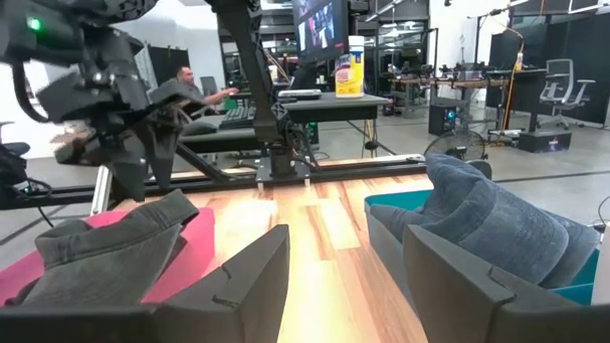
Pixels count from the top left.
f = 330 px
the blue bin located at <407, 200> left/right from fingers	Right: 4.8 inches
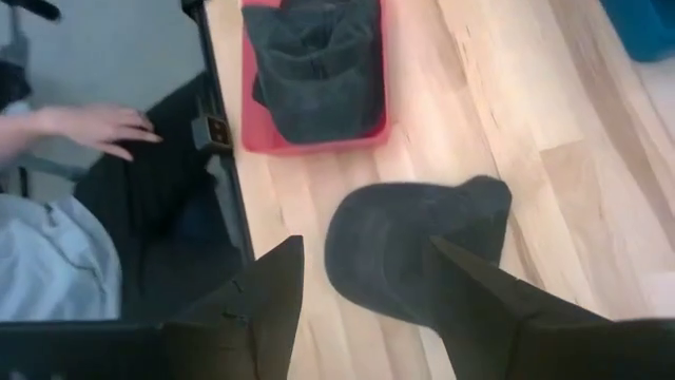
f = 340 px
the blue bin located at <643, 17> left/right from fingers	Right: 11.0 inches
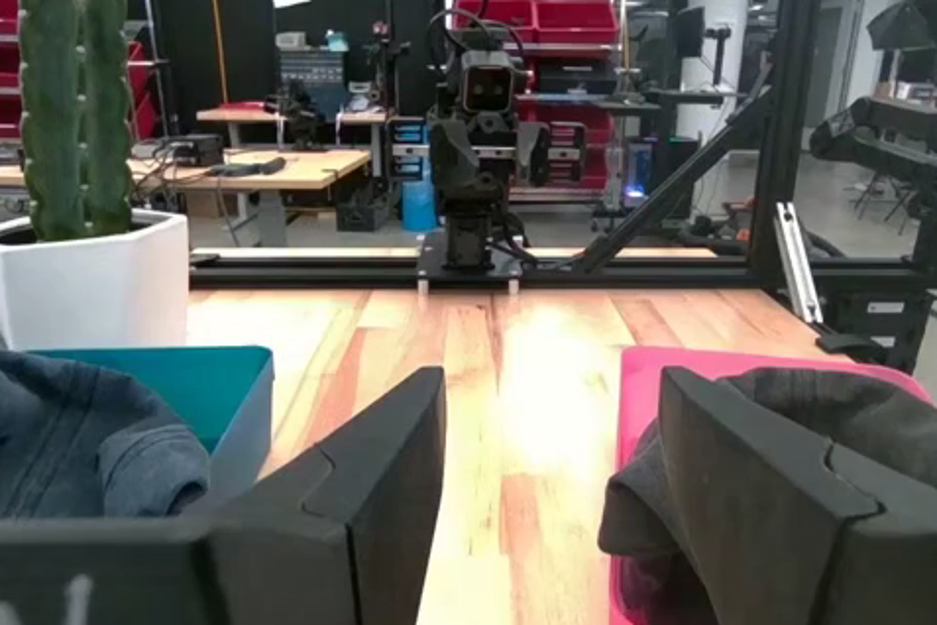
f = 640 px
the blue bin located at <211, 382> left/right from fingers	Left: 8.4 inches
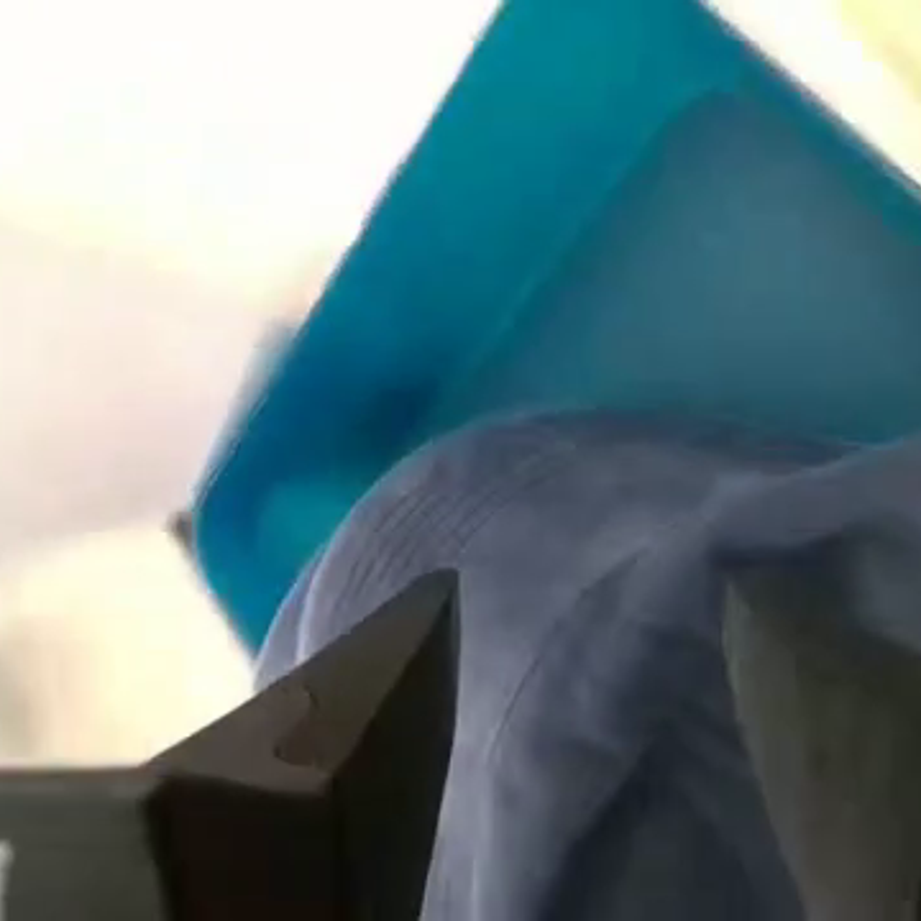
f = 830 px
the blue bin located at <648, 244> left/right from fingers	Right: 0.9 inches
